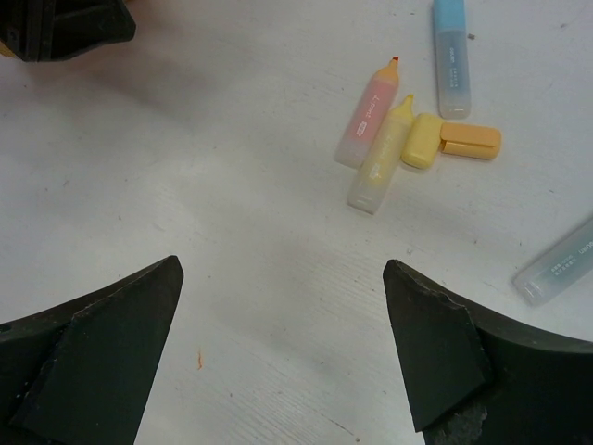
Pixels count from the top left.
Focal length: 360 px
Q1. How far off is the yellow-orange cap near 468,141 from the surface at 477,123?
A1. 3.2 cm

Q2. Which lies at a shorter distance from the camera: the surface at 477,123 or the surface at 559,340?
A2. the surface at 559,340

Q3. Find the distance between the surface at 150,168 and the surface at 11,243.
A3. 13.7 cm

